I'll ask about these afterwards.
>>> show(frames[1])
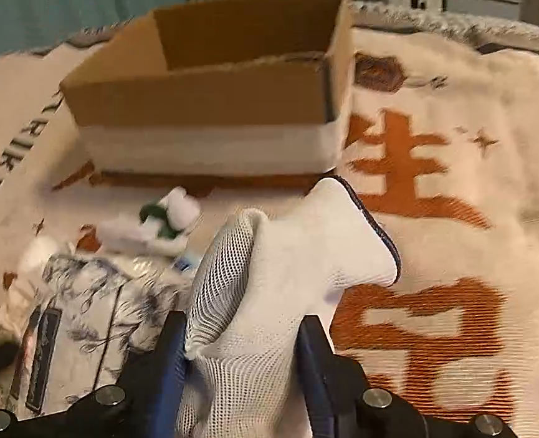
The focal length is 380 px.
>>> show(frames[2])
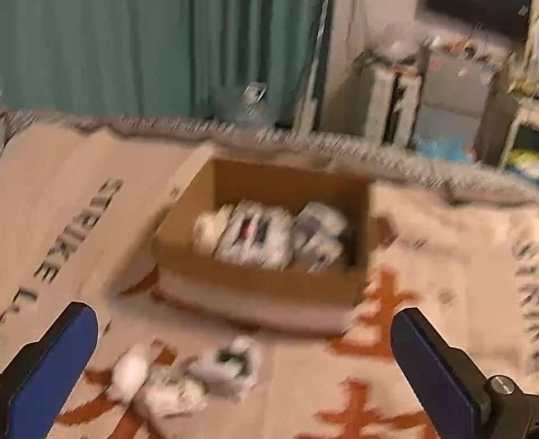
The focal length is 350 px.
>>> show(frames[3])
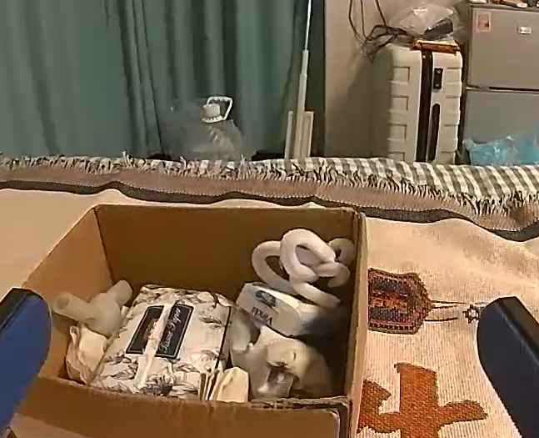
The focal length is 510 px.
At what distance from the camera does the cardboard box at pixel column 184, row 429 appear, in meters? 0.242
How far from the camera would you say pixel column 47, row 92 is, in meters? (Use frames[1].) 0.513
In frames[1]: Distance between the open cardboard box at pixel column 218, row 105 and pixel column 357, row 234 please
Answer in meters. 0.149
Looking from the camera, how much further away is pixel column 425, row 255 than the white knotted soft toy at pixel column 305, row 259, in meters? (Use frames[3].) 0.137
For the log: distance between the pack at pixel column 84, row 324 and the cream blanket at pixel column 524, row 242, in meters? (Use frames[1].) 0.290
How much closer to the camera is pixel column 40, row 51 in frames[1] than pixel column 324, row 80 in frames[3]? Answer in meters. 1.491
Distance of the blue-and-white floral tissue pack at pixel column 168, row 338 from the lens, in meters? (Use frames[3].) 0.340
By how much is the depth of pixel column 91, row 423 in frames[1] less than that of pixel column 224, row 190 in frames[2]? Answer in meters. 0.440
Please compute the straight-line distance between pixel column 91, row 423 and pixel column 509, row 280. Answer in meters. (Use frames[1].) 0.229
